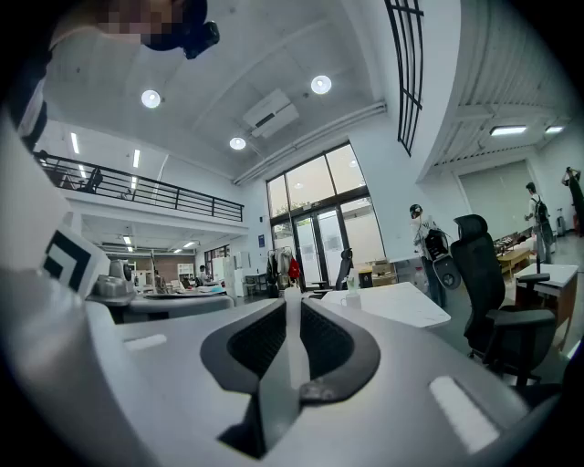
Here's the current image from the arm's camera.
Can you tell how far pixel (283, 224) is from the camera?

479.9 cm

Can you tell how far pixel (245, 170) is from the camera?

543.7 cm

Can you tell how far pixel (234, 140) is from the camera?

359.5 cm

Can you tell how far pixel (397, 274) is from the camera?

240.0 cm

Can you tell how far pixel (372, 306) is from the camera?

65.5 cm

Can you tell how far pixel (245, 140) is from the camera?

396.8 cm

